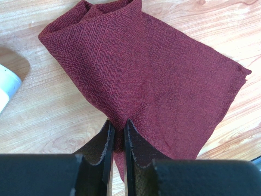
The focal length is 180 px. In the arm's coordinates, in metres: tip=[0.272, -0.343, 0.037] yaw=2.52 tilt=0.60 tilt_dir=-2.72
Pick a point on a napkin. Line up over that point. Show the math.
Napkin: at (156, 69)
Spot straight below the gripper: (111, 110)
Error right in the picture ≈ 0.044 m
Error up in the picture ≈ 0.039 m
Picture right, in the arm's axes = (cos(yaw), sin(yaw)) = (cos(2.52), sin(2.52)) = (-0.813, 0.582)
Picture up, in the arm's axes = (-sin(yaw), cos(yaw)) = (-0.582, -0.813)
Move = error right × picture right + error up × picture up = 0.044 × (-0.813, 0.582) + 0.039 × (-0.582, -0.813) = (-0.058, -0.006) m
Target = tip + move = (0.272, -0.343) + (-0.058, -0.006) = (0.214, -0.349) m
Length of the move = √((-0.058)² + (-0.006)²) = 0.058 m
Lined up before moving (within 0.02 m)? 0.058 ≥ 0.02, so no
